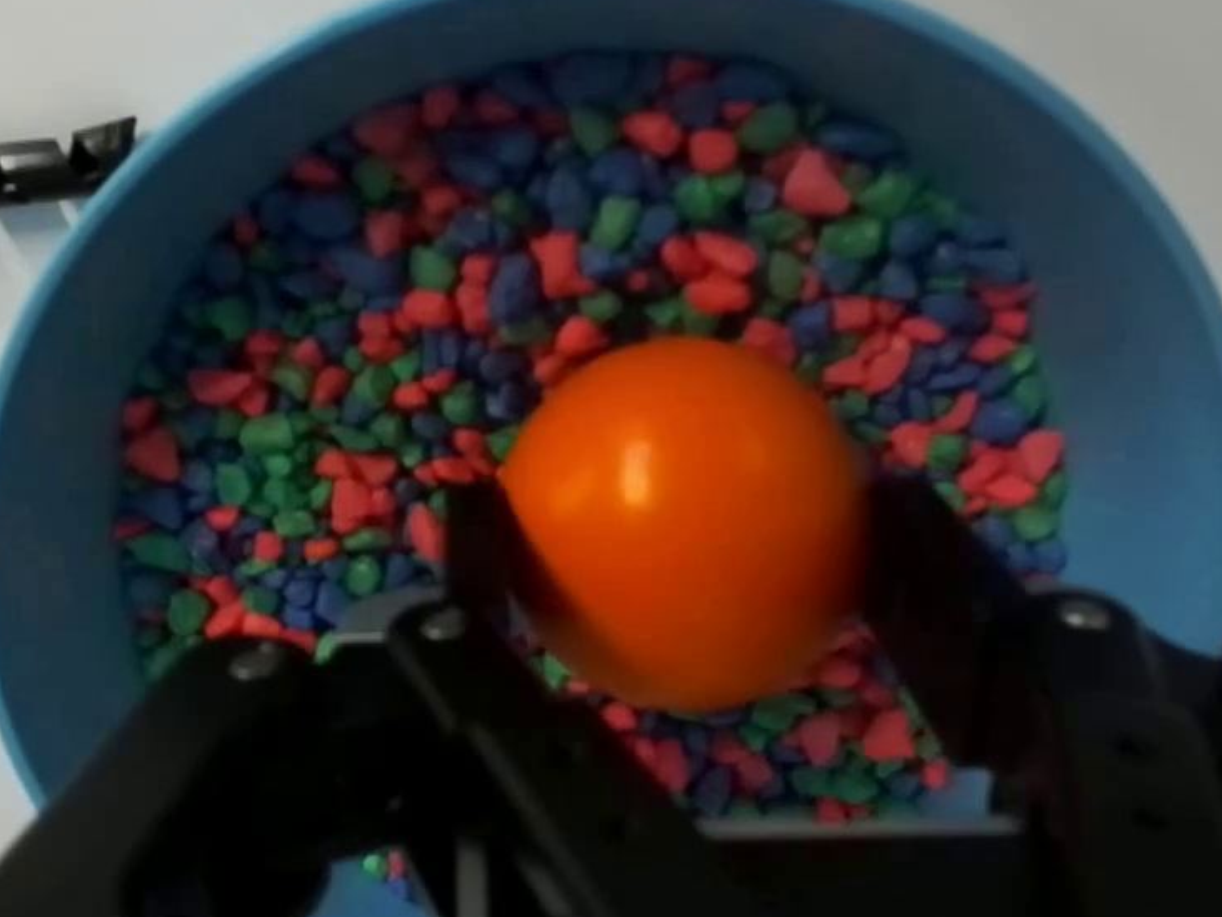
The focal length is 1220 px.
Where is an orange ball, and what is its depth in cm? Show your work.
Position in the image: (684, 452)
Opposite edges: (636, 344), (759, 697)
Apparent span = sqrt((759 - 636)**2 + (697 - 344)**2) = 374 px
Real span ~ 4.9 cm
Depth = focal length * real span / apparent span = 1220 * 4.9 / 374 = 16.0 cm
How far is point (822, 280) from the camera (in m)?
0.175
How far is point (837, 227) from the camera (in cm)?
17.1
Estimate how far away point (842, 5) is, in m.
0.140
